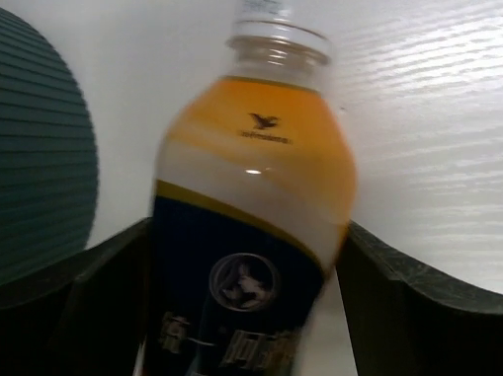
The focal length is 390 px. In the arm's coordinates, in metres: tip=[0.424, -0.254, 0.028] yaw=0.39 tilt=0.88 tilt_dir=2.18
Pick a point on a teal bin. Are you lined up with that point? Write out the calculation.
Teal bin: at (11, 138)
Where the gripper would land if it went straight down: (245, 225)
Offset right in the picture ≈ -0.076 m
Offset up in the picture ≈ 0.032 m
Picture right, in the arm's axes = (cos(yaw), sin(yaw)) = (cos(0.39), sin(0.39)) = (0.925, 0.380)
Picture up, in the arm's axes = (-sin(yaw), cos(yaw)) = (-0.380, 0.925)
Move = offset right × picture right + offset up × picture up = -0.076 × (0.925, 0.380) + 0.032 × (-0.380, 0.925) = (-0.082, 0.001) m
Target = tip + move = (0.424, -0.254) + (-0.082, 0.001) = (0.342, -0.253) m
Distance to move = √((-0.082)² + 0.001²) = 0.082 m
Lined up (within 0.02 m)? 0.082 ≥ 0.02, so no
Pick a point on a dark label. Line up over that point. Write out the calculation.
Dark label: at (249, 238)
Where the gripper would land if it went straight down: (245, 225)
Offset right in the picture ≈ 0.014 m
Offset up in the picture ≈ 0.003 m
Picture right, in the arm's axes = (cos(yaw), sin(yaw)) = (cos(0.39), sin(0.39)) = (0.925, 0.380)
Picture up, in the arm's axes = (-sin(yaw), cos(yaw)) = (-0.380, 0.925)
Move = offset right × picture right + offset up × picture up = 0.014 × (0.925, 0.380) + 0.003 × (-0.380, 0.925) = (0.012, 0.008) m
Target = tip + move = (0.424, -0.254) + (0.012, 0.008) = (0.436, -0.246) m
Distance to move = √(0.012² + 0.008²) = 0.014 m
Lined up to begin with (within 0.02 m)? 0.014 < 0.02, so yes
